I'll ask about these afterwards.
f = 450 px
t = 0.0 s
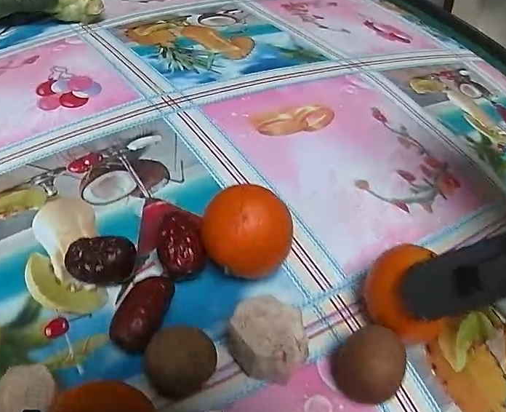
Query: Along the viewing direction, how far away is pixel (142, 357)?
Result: Approx. 0.140 m.
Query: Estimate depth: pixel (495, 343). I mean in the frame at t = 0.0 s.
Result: Approx. 0.164 m.
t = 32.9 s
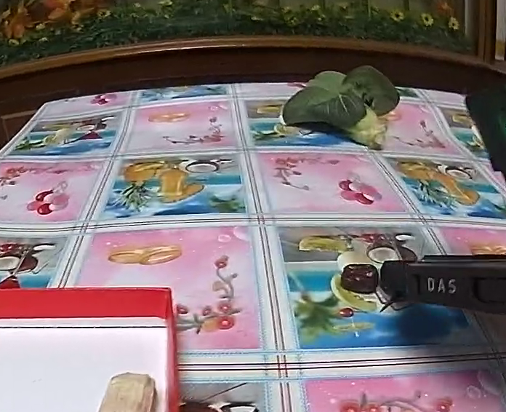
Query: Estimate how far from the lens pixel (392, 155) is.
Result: Approx. 0.501 m.
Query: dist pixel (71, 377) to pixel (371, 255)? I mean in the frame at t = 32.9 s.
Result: Approx. 0.226 m.
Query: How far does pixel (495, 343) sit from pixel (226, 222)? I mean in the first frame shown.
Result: Approx. 0.123 m.
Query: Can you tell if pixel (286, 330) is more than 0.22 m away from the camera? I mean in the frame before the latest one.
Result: No.
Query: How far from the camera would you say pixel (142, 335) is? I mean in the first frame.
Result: Approx. 0.136 m.
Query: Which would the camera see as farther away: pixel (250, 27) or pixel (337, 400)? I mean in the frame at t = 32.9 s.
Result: Pixel (250, 27).
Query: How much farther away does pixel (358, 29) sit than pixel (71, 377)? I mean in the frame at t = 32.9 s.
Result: Approx. 1.142 m.
